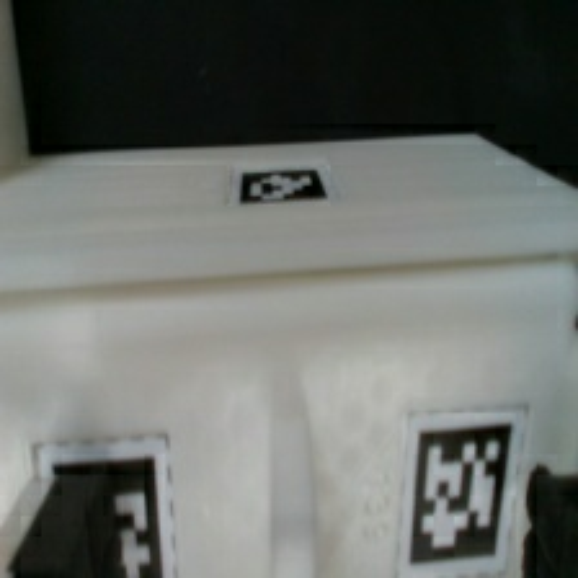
[INFO] camera depth of pixel (388,501) (centimeters): 8.7
[INFO] nearest pick (pixel (476,468), pixel (199,32)): pixel (476,468)
[INFO] pixel (218,512) distance from lens (centimeters): 8.5
[INFO] pixel (326,45) z distance from camera (centimeters): 12.1
[INFO] pixel (439,259) depth value (centimeters): 7.9
[INFO] pixel (199,504) depth from viewpoint (centimeters): 8.4
